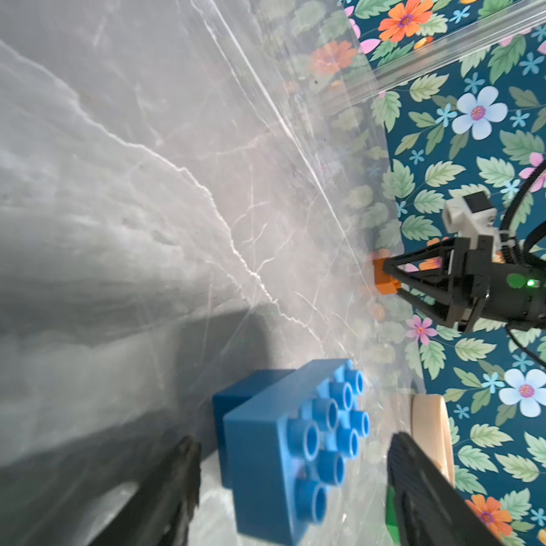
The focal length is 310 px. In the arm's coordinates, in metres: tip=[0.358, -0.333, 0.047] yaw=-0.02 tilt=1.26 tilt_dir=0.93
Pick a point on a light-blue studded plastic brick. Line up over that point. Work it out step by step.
Light-blue studded plastic brick: at (290, 454)
Spot straight below the gripper: (301, 447)
Gap right in the image ≈ -0.018 m
Gap up in the image ≈ 0.000 m
Image right, in the arm's axes = (cos(yaw), sin(yaw)) = (cos(-0.02), sin(-0.02)) = (1.000, -0.020)
Image up, in the arm's axes = (-sin(yaw), cos(yaw)) = (0.020, 1.000)
Move = gap right × image right + gap up × image up = -0.018 × (1.000, -0.020) + 0.000 × (0.020, 1.000) = (-0.018, 0.000) m
Goal = tip + move = (0.358, -0.333) + (-0.018, 0.000) = (0.340, -0.333) m
Length of the move = √((-0.018)² + 0.000²) = 0.018 m
Lined up already (within 0.02 m)? 0.018 < 0.02, so yes
